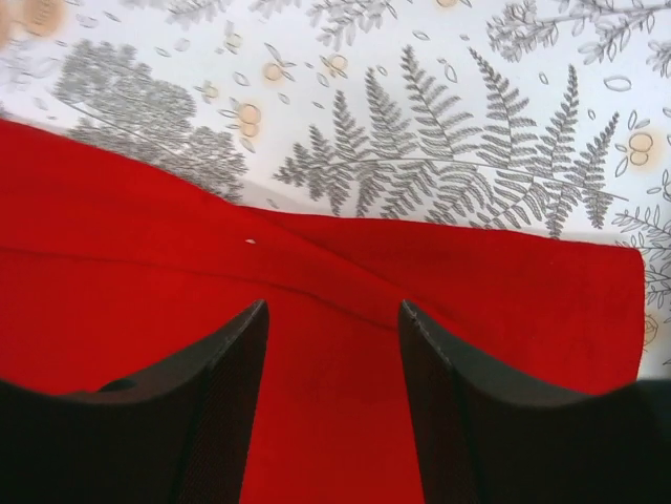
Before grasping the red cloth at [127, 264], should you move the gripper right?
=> no
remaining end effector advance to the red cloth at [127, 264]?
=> 6.6 centimeters
